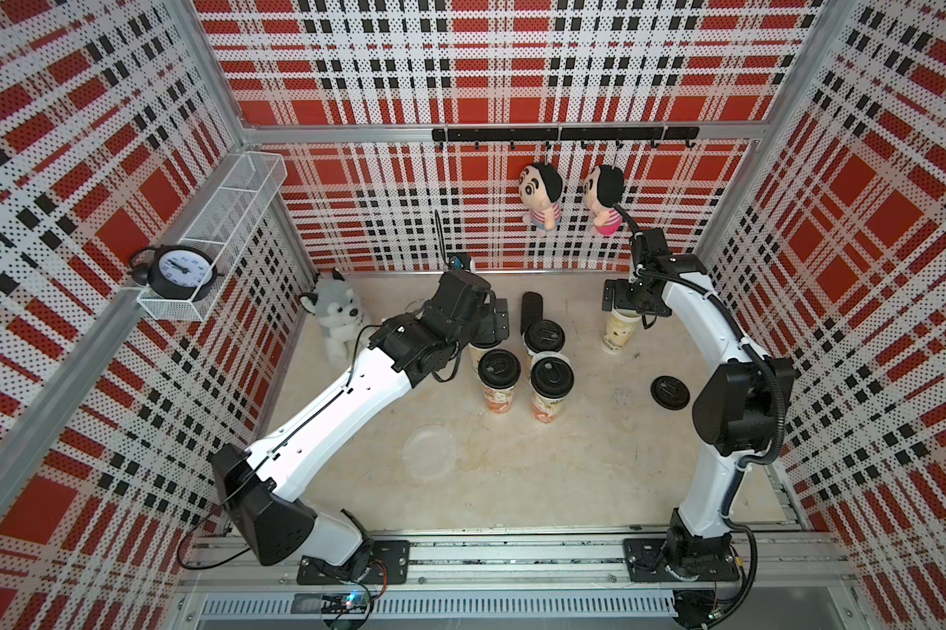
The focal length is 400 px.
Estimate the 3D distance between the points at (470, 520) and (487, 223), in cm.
76.1
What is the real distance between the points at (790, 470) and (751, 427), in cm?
53.1
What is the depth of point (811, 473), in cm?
83.3
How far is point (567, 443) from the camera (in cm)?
90.5
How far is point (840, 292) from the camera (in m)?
0.755
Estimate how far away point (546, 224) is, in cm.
99.9
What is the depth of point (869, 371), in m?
0.703
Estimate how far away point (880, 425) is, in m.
0.685
